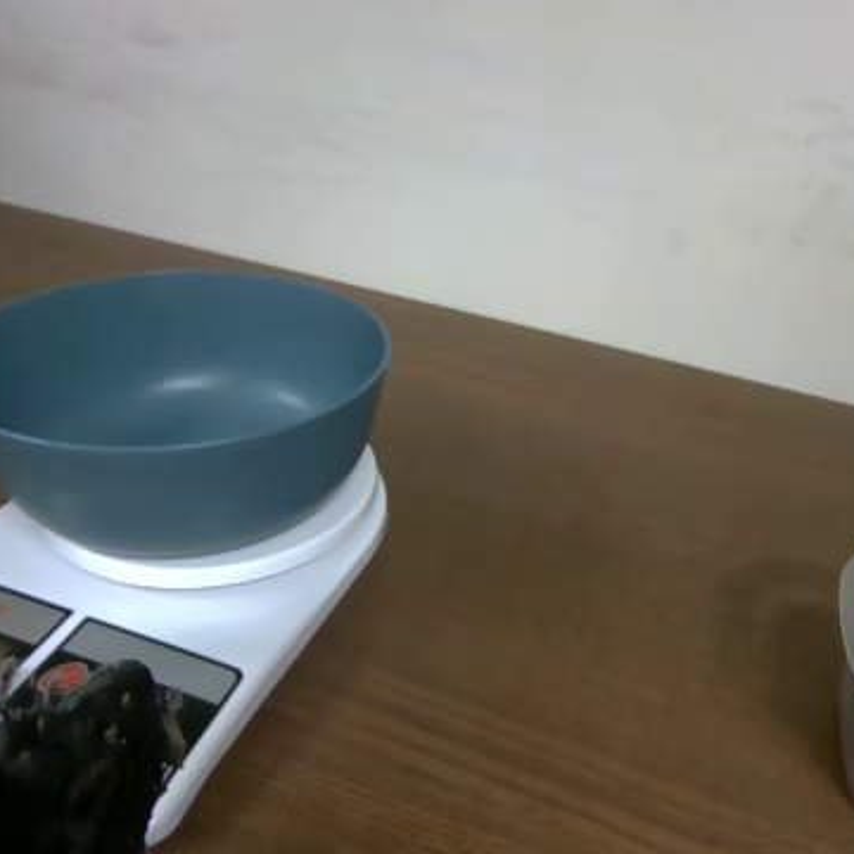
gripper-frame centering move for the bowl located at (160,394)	Left 18.9 cm; down 7.3 cm
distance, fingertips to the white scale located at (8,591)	28.6 cm
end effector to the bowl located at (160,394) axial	27.9 cm
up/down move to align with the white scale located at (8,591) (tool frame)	Down 10.9 cm
